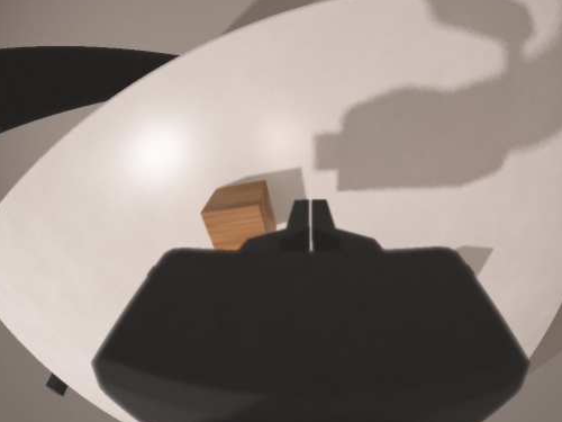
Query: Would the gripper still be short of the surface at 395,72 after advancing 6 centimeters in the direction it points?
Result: no
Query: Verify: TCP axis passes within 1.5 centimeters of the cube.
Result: no
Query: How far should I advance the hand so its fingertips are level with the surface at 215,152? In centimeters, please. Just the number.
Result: 3.4
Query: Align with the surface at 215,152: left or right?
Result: left
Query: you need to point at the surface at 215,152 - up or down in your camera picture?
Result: up
